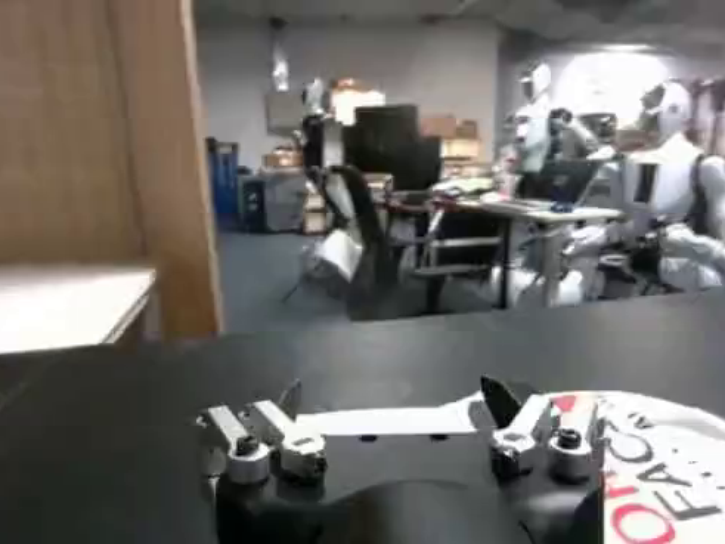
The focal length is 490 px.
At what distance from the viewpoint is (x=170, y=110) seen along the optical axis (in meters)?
1.041

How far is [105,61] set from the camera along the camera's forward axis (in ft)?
4.141

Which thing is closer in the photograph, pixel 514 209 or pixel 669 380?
pixel 669 380

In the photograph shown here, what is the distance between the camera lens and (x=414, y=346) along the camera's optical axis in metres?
0.592

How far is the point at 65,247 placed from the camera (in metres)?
1.343

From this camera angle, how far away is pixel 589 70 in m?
6.302

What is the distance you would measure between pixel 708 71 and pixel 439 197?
594.4 centimetres

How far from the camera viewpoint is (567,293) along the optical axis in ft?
9.761

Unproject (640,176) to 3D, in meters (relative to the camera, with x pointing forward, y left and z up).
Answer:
(1.984, -1.149, 0.394)

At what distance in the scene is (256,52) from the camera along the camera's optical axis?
268.06 inches

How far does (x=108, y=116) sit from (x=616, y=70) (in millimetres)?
6720

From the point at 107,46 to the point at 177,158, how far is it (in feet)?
1.494

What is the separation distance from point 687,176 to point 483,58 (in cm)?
534.8

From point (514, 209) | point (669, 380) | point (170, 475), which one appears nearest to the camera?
point (170, 475)

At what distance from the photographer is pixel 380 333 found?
0.640 metres

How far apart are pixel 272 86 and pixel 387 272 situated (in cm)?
591.2

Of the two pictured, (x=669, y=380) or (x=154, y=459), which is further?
(x=669, y=380)

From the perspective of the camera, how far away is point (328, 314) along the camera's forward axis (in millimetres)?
3301

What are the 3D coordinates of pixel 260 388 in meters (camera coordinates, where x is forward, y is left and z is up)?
(0.505, 0.105, -0.120)

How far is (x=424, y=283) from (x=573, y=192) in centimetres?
75.2

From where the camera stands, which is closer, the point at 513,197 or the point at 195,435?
the point at 195,435

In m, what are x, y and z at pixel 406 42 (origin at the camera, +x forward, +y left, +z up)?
(6.599, -0.608, 3.123)

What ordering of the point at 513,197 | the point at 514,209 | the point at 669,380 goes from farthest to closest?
the point at 513,197, the point at 514,209, the point at 669,380
